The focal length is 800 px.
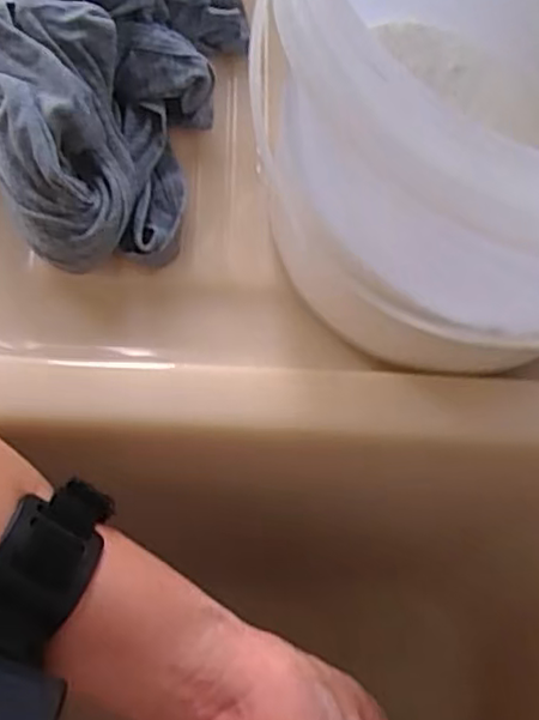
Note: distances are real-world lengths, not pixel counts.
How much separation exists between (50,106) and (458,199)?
0.21m

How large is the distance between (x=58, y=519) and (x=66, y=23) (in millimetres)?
235

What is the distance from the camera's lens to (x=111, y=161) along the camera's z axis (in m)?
0.38

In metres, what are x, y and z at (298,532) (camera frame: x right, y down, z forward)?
(0.016, 0.101, 0.483)

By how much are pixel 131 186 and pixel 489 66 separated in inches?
7.84

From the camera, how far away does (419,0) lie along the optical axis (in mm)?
392

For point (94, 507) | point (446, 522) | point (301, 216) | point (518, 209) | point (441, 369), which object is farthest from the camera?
point (446, 522)

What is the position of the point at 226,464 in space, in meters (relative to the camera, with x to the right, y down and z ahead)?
(-0.021, 0.050, 0.392)

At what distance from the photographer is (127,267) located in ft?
1.28

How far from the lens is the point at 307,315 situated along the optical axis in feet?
1.31

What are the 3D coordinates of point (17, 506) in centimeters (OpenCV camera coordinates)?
(-9.5, 5.5, 29.9)

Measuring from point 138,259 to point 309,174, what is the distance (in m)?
0.11

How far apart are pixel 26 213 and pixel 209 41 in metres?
0.17

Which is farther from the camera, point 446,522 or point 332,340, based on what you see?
point 446,522

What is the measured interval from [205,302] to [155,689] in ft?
0.59

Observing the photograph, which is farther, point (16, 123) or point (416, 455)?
point (416, 455)

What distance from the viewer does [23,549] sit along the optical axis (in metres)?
0.29

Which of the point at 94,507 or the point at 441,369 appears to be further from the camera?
the point at 441,369

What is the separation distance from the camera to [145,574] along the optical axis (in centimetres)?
31.4

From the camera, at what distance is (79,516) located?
30.8 centimetres

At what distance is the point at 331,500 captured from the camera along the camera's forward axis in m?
0.44

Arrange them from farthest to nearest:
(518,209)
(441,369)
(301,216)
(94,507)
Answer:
(441,369)
(301,216)
(94,507)
(518,209)

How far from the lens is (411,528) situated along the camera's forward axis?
0.48 metres
